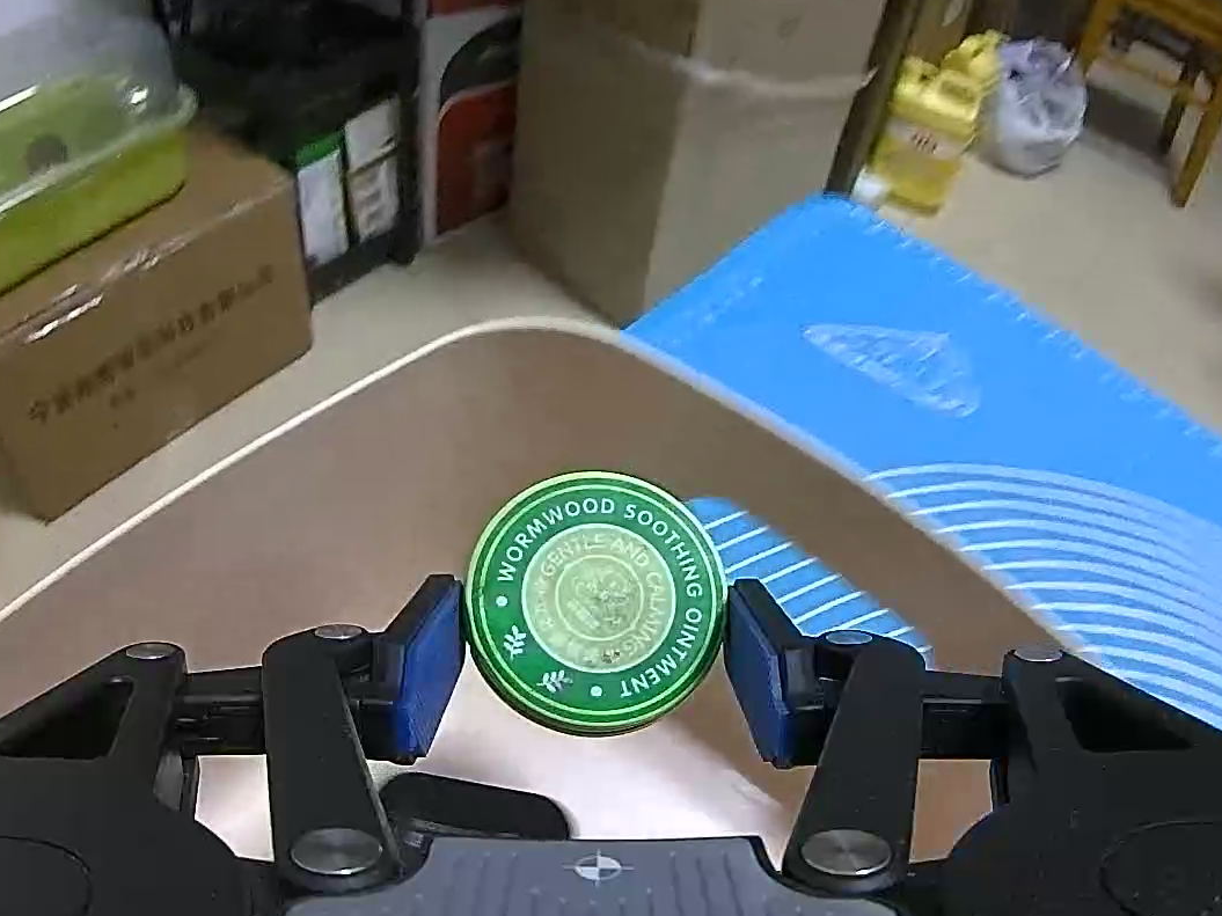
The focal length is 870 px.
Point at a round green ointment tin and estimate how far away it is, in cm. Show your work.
Location: (597, 617)
Endpoints: (595, 471), (595, 737)
Size in pixels = 737 − 471 = 266 px
Physical size ≈ 4.4 cm
Distance = focal length × physical size / size in pixels = 870 × 4.4 / 266 = 14.4 cm
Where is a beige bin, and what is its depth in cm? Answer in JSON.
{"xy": [255, 505], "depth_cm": 18.6}
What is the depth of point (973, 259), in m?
1.282
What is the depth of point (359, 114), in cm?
92.2
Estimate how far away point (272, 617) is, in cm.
21.1
